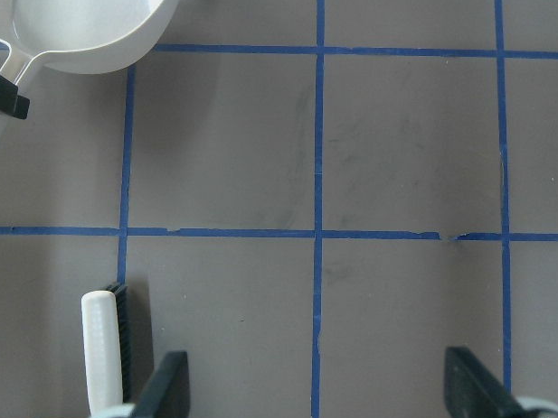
Operator: The point at x=242, y=23 is how far from the camera, in centimetres?
Robot: It's 53.7 cm away.
Operator: What depth would a depth sensor at the camera report for the point at x=182, y=213, in centimetres?
Robot: Around 52.4 cm.
Operator: How far does the point at x=458, y=386 lie from the point of view of this shot, in centimetres?
Robot: 13.3 cm or so.
Operator: The point at x=489, y=136 — depth, in centimetres?
Robot: Roughly 52.6 cm.
Operator: Estimate depth: the point at x=535, y=328. (Unit: centimetres)
Robot: It's 51.2 cm away.
Operator: So is the point at x=387, y=229 further from the camera than 34 cm, would you say? (Y/N)
Robot: Y
